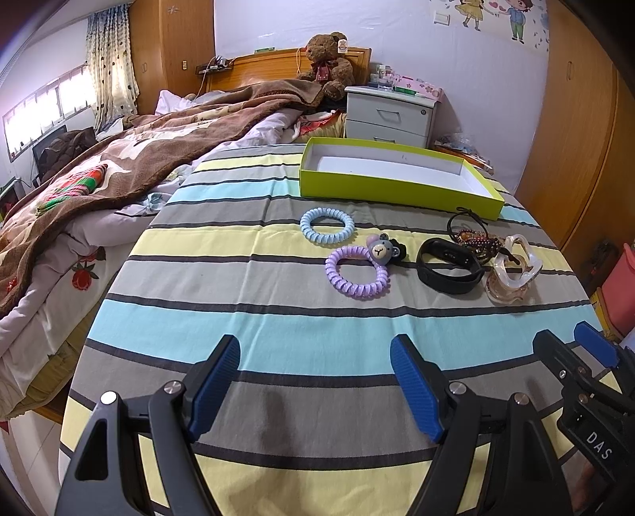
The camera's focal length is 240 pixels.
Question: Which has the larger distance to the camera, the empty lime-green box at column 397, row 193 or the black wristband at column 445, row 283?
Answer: The empty lime-green box.

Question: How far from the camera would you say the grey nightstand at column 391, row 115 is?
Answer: 854 mm.

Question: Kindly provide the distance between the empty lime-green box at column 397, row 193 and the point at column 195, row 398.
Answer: 270 mm.

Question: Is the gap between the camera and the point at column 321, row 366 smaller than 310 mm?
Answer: Yep.

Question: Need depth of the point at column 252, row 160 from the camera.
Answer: 366 mm.

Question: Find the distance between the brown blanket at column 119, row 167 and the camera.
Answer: 583 mm.

